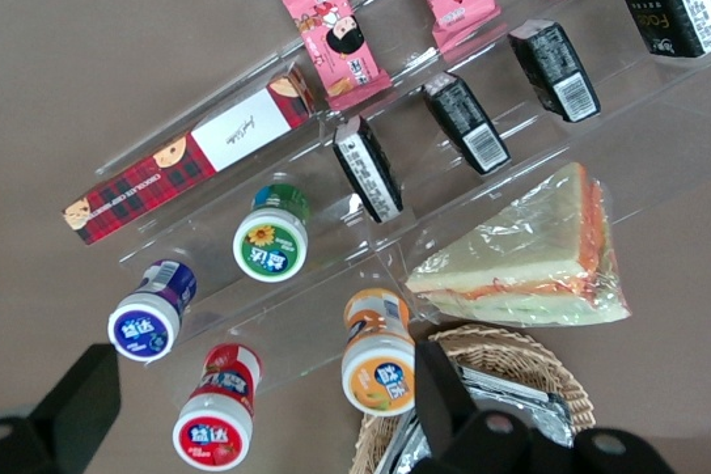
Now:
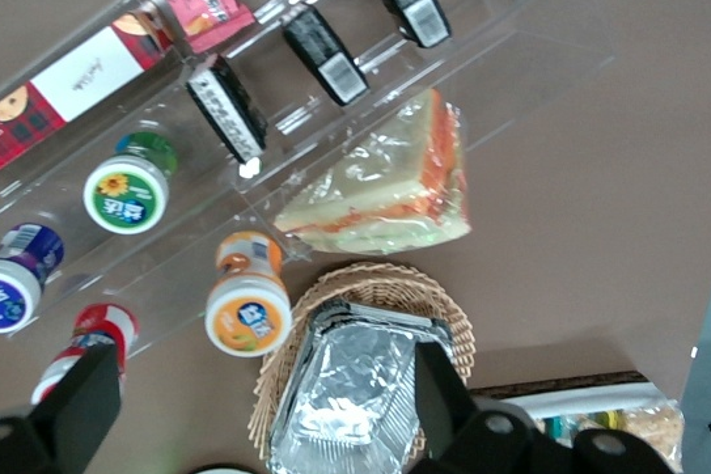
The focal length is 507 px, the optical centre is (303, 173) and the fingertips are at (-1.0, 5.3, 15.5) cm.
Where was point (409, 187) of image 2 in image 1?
[565, 266]
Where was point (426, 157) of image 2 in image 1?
[581, 237]
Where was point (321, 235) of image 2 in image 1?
[455, 300]
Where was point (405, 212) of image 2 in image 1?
[558, 291]
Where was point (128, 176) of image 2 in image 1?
[276, 228]
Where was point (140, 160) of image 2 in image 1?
[287, 214]
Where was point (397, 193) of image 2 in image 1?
[549, 270]
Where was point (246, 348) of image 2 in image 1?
[379, 408]
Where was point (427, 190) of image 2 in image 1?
[585, 271]
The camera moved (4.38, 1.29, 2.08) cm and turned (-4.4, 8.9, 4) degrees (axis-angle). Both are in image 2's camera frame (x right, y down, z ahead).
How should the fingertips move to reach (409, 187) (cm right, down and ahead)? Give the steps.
In image 1: (565, 266)
Lens distortion: small
Without the rotation = (565, 266) rotated by (4.4, -8.9, -4) degrees = (474, 207)
Parallax in x = 474 − 409 = 65 px
Pixels from centre = 474 − 303 = 171 px
Depth = (focal length × move right − pixels from centre × move ahead) / parallax = (507 × 4.38 − 171 × 2.08) / 65 = (2220.66 − 355.68) / 65 = 1864.98 / 65 = 28.7 cm
Right of the camera = (x − centre x) × depth / focal length = (409 − 303) × 28.7 / 507 = 6.0 cm
Down from the camera = (y − centre y) × depth / focal length = (187 − 173) × 28.7 / 507 = 0.8 cm
Offset = (right, down, depth) − fingertips = (6.0, 0.8, 28.7) − (-1.0, 5.3, 15.5) = (7.0, -4.5, 13.2) cm
Would closing now pinch that exact spot? no
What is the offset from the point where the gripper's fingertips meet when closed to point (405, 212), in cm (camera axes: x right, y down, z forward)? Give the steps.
In image 1: (558, 291)
Lens distortion: small
Without the rotation = (558, 291) rotated by (4.4, -8.9, -4) degrees = (469, 231)
Parallax in x = 469 − 405 = 64 px
Pixels from centre = 469 − 303 = 166 px
Depth = (focal length × move right − pixels from centre × move ahead) / parallax = (507 × 4.38 − 166 × 2.08) / 64 = (2220.66 − 345.28) / 64 = 1875.38 / 64 = 29.3 cm
Right of the camera = (x − centre x) × depth / focal length = (405 − 303) × 29.3 / 507 = 5.9 cm
Down from the camera = (y − centre y) × depth / focal length = (212 − 173) × 29.3 / 507 = 2.3 cm
Offset = (right, down, depth) − fingertips = (5.9, 2.3, 29.3) − (-1.0, 5.3, 15.5) = (6.9, -3.0, 13.8) cm
Would closing now pinch that exact spot? no
